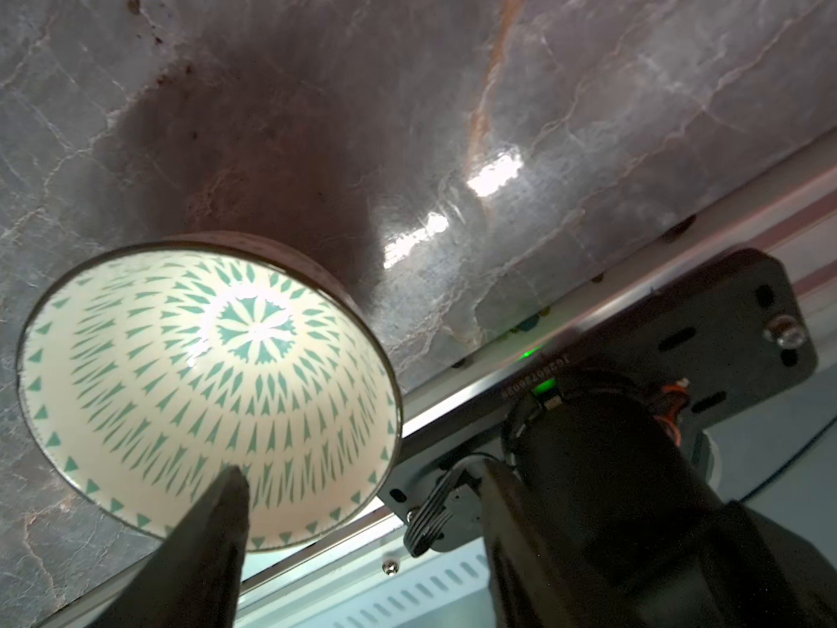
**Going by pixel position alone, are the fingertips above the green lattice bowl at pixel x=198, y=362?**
No.

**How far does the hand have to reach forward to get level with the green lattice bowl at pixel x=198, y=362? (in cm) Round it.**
The green lattice bowl at pixel x=198, y=362: 8 cm.

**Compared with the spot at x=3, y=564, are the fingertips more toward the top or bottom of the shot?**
The fingertips are nearer the top of the shot than the spot at x=3, y=564.

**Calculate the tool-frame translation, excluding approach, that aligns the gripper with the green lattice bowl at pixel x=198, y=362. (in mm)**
To line the gripper up with the green lattice bowl at pixel x=198, y=362 in its own frame, it should move 71 mm to the left and 29 mm down.

